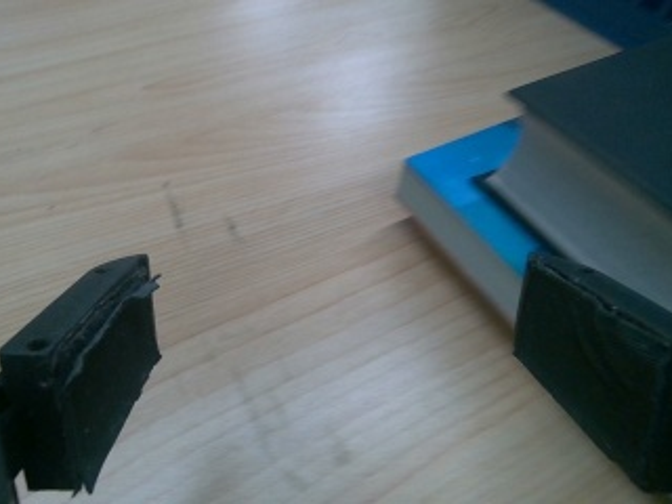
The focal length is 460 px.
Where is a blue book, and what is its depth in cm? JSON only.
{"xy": [484, 238], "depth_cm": 15.2}
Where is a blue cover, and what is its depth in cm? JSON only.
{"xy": [467, 158], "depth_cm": 17.4}
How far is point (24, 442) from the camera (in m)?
0.066
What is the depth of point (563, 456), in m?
0.144
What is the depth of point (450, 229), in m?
0.166
